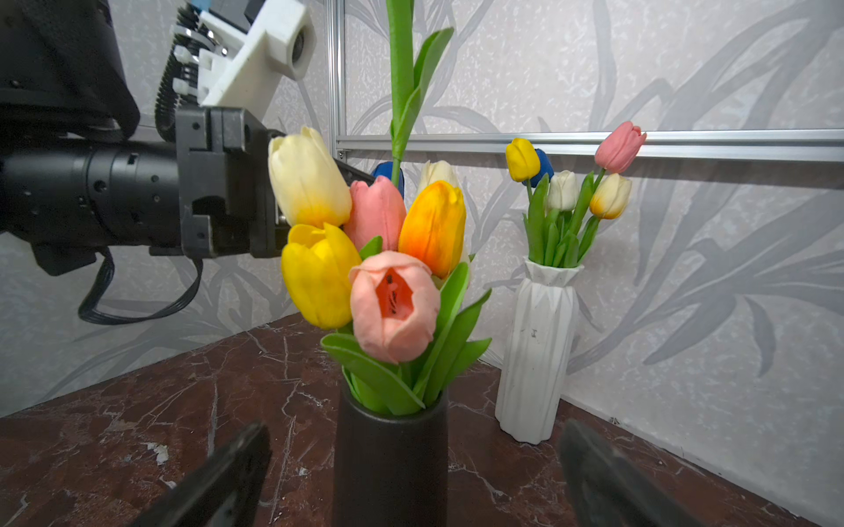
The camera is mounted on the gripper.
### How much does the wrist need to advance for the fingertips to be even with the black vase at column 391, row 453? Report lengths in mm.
46

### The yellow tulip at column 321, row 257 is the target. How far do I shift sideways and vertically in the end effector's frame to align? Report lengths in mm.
34 to the left and 37 up

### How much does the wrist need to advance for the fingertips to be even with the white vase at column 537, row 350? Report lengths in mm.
228

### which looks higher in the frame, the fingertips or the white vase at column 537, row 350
the white vase at column 537, row 350

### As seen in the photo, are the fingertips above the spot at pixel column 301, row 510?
yes

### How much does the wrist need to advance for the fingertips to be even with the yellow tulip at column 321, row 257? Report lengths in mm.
45

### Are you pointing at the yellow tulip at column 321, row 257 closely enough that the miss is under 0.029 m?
no

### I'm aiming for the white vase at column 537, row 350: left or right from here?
right

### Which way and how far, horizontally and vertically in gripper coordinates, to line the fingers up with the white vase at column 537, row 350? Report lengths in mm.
165 to the right and 173 down

